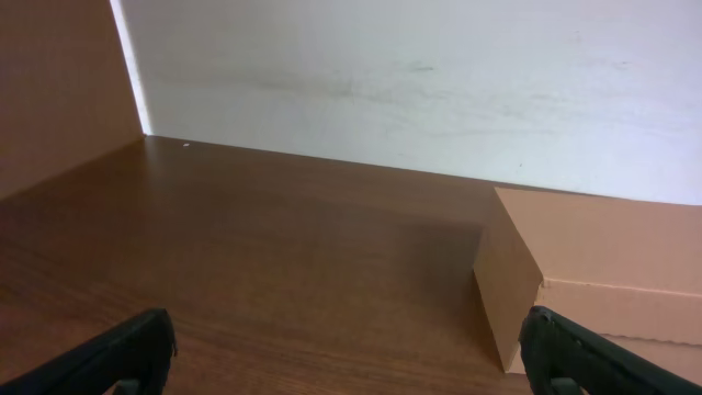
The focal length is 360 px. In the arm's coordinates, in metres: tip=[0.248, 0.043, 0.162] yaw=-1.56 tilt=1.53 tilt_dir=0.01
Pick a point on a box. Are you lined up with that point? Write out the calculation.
Box: at (593, 257)
Where the gripper would land, going straight down: below the picture
Offset right in the picture ~ 0.174 m
Offset up in the picture ~ 0.133 m
Picture right, in the arm's axes = (cos(yaw), sin(yaw)) = (cos(-1.56), sin(-1.56)) = (0.011, -1.000)
Picture up, in the arm's axes = (-sin(yaw), cos(yaw)) = (1.000, 0.011)
Move = offset right * picture right + offset up * picture up = 0.174 * (0.011, -1.000) + 0.133 * (1.000, 0.011) = (0.135, -0.173) m
Target = tip + move = (0.248, 0.043) + (0.135, -0.173) = (0.383, -0.130) m
Distance to move = sqrt(0.135**2 + (-0.173)**2) = 0.219 m
Lined up (within 0.02 m)? 0.219 >= 0.02, so no
